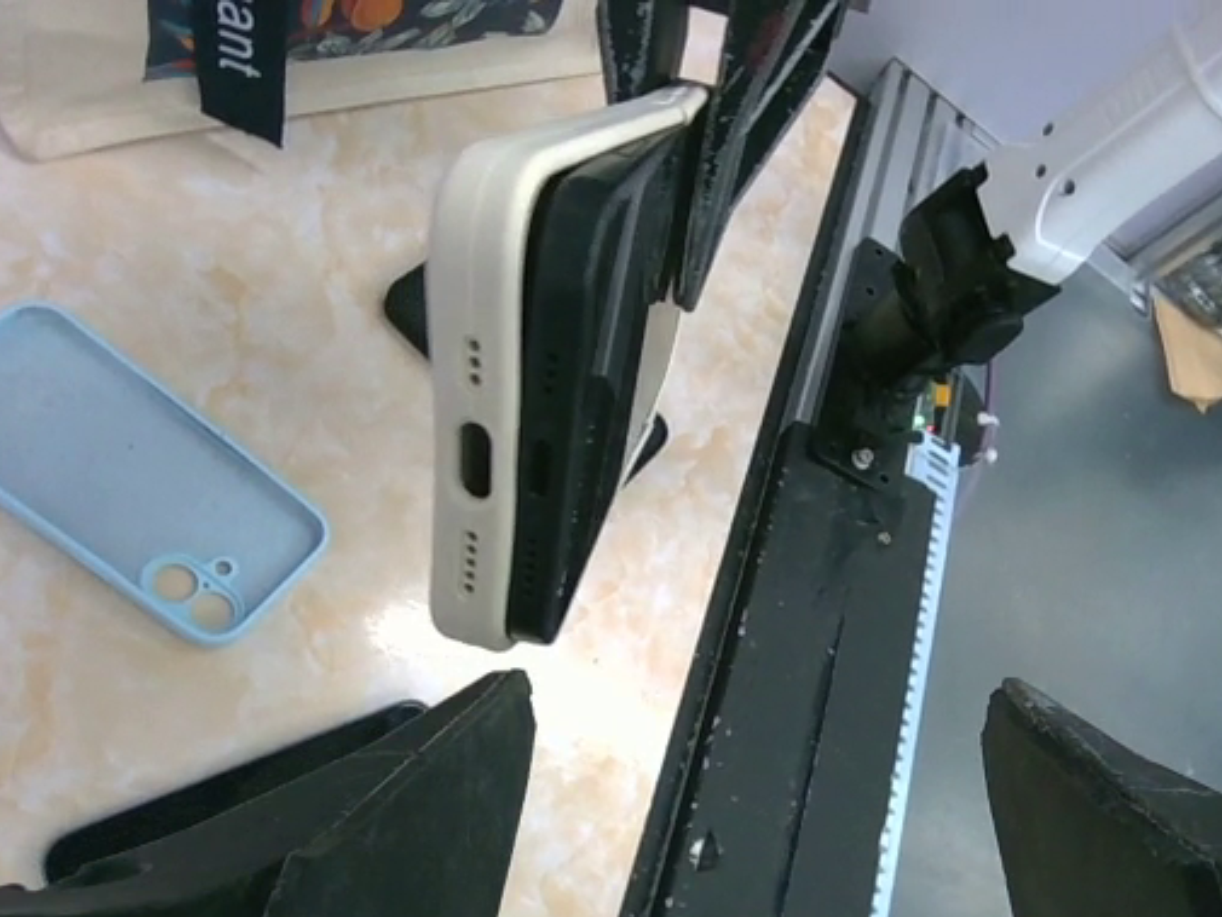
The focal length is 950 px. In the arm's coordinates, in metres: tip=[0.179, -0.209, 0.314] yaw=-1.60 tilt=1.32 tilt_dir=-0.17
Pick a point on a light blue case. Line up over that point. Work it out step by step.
Light blue case: at (73, 441)
Spot straight below the gripper: (403, 883)
Error right in the picture ≈ -0.155 m
Error up in the picture ≈ 0.161 m
Picture right, in the arm's axes = (cos(yaw), sin(yaw)) = (cos(-1.60), sin(-1.60)) = (-0.029, -1.000)
Picture up, in the arm's axes = (-sin(yaw), cos(yaw)) = (1.000, -0.029)
Move = error right · picture right + error up · picture up = -0.155 · (-0.029, -1.000) + 0.161 · (1.000, -0.029) = (0.165, 0.150) m
Target = tip + move = (0.179, -0.209) + (0.165, 0.150) = (0.344, -0.059) m
Distance to move = √(0.165² + 0.150²) = 0.223 m
Lined up before moving (within 0.02 m)? 0.223 ≥ 0.02, so no
